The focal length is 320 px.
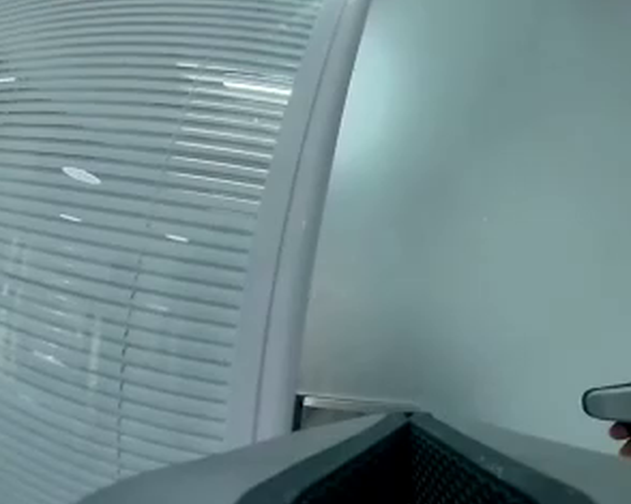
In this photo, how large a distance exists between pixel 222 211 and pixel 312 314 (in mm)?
167

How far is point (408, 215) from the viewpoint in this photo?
0.423 m

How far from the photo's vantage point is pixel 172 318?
385 millimetres

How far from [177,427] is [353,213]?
0.350 meters

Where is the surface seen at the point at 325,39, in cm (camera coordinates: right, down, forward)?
(0.2, -30.4, 42.3)

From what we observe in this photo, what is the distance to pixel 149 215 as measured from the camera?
0.404 m

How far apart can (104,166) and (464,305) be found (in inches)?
20.68

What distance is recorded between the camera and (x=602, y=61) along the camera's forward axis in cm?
45.7

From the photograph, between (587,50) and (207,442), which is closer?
(207,442)

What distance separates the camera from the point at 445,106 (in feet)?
1.469

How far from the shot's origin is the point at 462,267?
1.337 feet

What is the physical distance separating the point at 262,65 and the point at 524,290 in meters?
0.493

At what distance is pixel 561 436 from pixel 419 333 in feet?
0.948

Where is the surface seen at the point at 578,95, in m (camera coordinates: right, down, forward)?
(0.477, -0.308, 0.445)

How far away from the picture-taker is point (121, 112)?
0.431 metres

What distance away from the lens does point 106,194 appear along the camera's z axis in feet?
1.358

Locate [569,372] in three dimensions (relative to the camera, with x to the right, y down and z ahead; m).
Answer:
(0.373, 0.186, 0.371)

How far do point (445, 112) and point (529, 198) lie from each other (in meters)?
0.187

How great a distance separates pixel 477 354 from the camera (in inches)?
15.22
